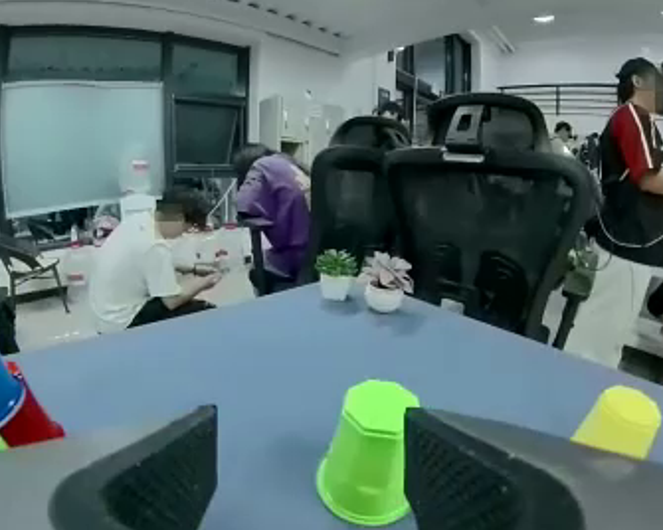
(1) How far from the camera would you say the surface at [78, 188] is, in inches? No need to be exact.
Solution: ~92 inches
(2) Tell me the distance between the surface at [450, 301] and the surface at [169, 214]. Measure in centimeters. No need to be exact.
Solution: ~125 centimeters
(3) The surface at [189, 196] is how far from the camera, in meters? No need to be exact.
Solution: ~1.33 meters
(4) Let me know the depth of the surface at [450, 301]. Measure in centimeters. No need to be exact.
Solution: ~76 centimeters
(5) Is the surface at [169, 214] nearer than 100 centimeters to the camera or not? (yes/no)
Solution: No
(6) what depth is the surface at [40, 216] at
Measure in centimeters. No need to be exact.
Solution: ~227 centimeters
